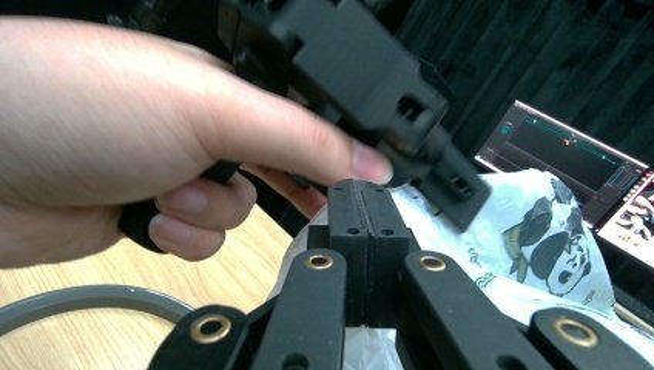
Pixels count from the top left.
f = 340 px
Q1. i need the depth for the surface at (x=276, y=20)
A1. 10.9 cm

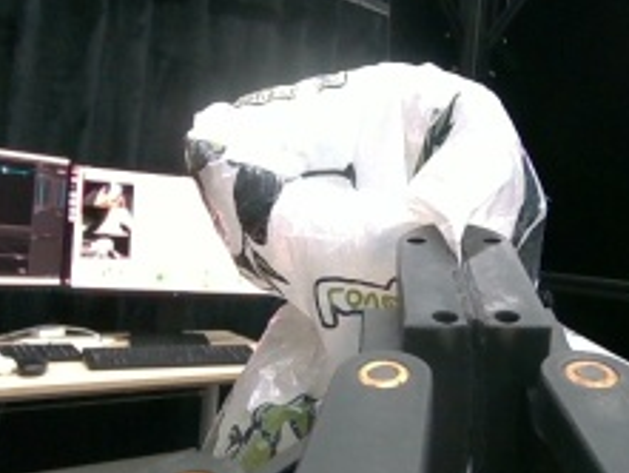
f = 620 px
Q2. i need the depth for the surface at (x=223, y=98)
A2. 221.3 cm

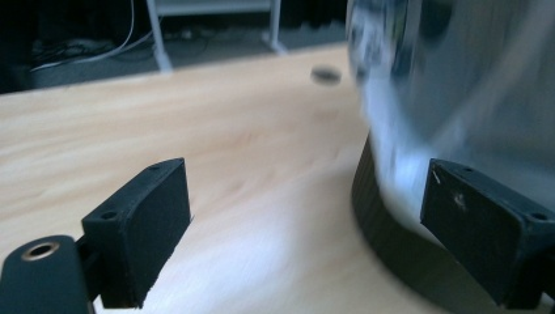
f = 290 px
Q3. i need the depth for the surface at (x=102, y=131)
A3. 31.4 cm

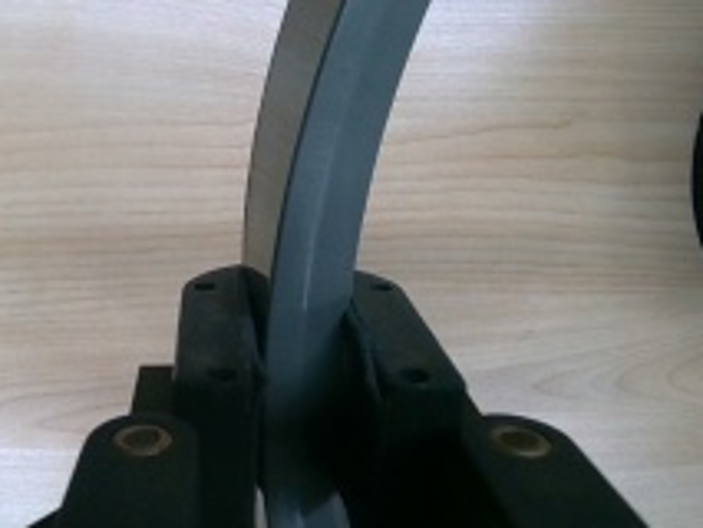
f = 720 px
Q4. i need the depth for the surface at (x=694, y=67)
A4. 40.2 cm

